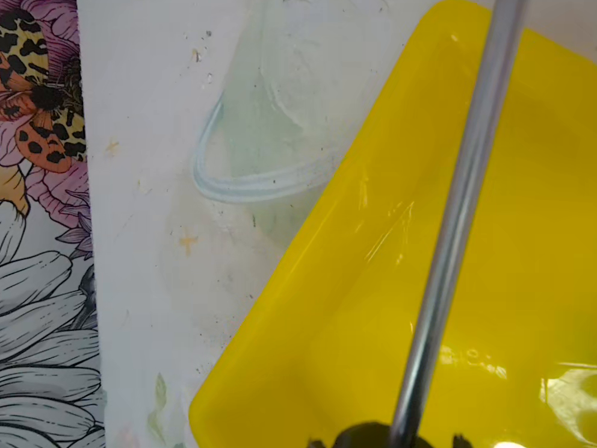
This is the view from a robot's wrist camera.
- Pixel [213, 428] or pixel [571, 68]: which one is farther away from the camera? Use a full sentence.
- Of pixel [213, 428] and pixel [571, 68], the more distant from the viewpoint is pixel [213, 428].
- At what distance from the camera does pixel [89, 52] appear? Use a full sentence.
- The image puts pixel [89, 52] at a depth of 45.6 centimetres.
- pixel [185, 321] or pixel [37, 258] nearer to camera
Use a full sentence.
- Checking pixel [185, 321] against pixel [37, 258], the one with less depth is pixel [185, 321].
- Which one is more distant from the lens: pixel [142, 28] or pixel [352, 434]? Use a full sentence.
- From the camera's viewpoint, the farther of pixel [142, 28] and pixel [352, 434] is pixel [142, 28].
